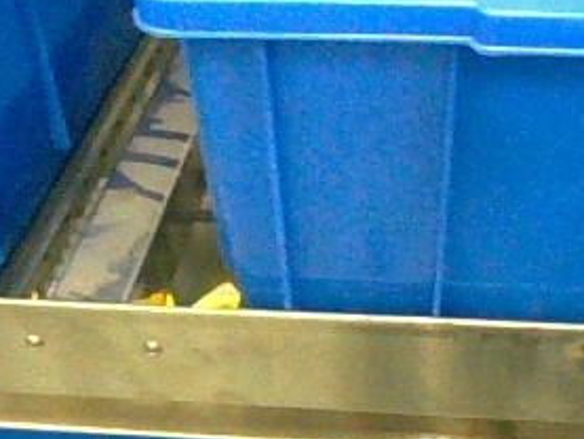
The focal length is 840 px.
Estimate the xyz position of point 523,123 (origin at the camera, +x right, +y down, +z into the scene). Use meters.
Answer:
(0.085, -0.035, 0.306)

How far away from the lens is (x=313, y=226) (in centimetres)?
35.6

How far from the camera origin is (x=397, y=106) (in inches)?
12.18

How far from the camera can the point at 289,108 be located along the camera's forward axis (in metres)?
0.320

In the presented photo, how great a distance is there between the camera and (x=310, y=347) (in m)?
0.334

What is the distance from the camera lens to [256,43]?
11.95 inches

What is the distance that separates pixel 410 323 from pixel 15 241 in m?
0.226

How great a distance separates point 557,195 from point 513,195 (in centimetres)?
1.7

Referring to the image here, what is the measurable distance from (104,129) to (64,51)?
1.95 inches

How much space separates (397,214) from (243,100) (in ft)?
0.251

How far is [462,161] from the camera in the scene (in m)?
0.322

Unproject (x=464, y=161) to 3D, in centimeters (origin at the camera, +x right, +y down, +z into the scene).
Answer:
(6.7, -2.2, 32.2)

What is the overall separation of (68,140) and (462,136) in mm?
268

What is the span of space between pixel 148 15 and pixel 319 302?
14.8 cm

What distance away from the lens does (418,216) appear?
341 millimetres

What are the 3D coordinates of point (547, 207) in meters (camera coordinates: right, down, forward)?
(0.102, -0.005, 0.330)

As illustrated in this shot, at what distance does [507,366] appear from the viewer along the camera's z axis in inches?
12.84

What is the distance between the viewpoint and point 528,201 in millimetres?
329
